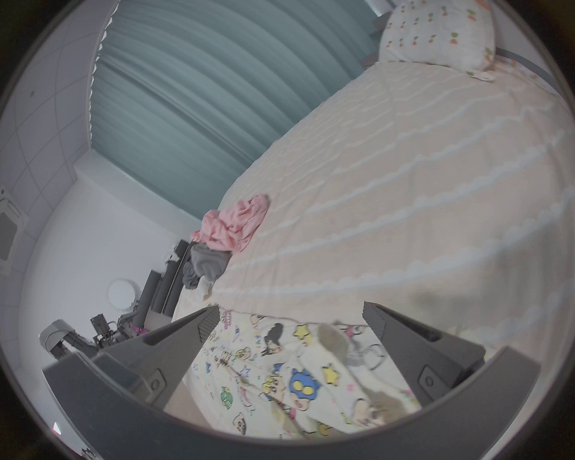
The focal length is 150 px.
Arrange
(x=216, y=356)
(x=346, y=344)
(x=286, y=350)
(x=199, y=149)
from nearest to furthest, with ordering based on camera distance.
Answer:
(x=346, y=344) → (x=286, y=350) → (x=216, y=356) → (x=199, y=149)

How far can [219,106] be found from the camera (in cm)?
107.5

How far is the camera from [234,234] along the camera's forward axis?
48.2 cm

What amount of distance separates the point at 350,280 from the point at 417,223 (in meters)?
0.109

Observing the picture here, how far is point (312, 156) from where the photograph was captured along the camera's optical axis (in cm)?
45.2

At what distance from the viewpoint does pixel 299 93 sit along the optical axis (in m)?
0.972

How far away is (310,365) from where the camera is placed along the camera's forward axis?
130 mm

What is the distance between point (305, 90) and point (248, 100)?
0.477 meters

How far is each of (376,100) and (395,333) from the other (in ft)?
1.842

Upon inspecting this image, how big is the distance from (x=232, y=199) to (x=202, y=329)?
1.045 metres

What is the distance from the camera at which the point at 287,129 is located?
123.6cm

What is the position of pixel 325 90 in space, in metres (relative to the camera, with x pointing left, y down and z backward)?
(-0.292, -1.077, -0.925)

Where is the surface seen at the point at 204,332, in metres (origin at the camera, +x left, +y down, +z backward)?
(0.047, 0.057, -0.071)

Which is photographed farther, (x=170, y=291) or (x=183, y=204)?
(x=183, y=204)

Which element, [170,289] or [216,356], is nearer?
[216,356]

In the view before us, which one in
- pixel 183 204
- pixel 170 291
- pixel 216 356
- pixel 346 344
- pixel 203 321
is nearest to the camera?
pixel 203 321

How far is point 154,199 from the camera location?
2016 mm

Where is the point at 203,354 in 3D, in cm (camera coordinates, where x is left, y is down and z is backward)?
(23.1, 34.0, -32.2)

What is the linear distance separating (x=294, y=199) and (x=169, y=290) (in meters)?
2.481

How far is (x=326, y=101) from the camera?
717 millimetres

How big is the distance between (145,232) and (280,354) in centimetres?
277.3

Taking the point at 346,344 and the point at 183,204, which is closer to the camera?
the point at 346,344

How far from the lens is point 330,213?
27.1 cm
